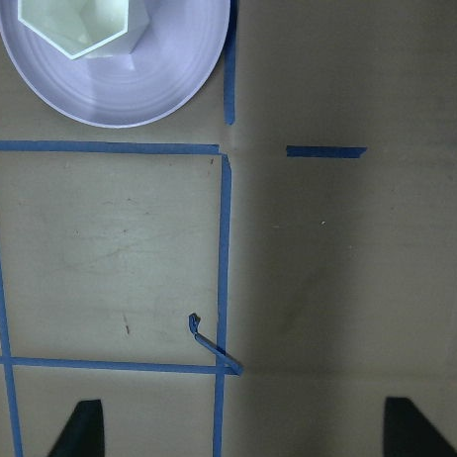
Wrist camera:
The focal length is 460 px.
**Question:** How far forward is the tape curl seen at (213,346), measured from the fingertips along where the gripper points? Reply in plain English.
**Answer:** Along where the gripper points, the separation between its tips and the tape curl seen at (213,346) is 0.33 m.

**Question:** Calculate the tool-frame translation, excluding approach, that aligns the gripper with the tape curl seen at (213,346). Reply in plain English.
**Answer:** The sideways and vertical offset from the gripper's axis to the tape curl seen at (213,346) is 0.01 m left and 0.09 m down.

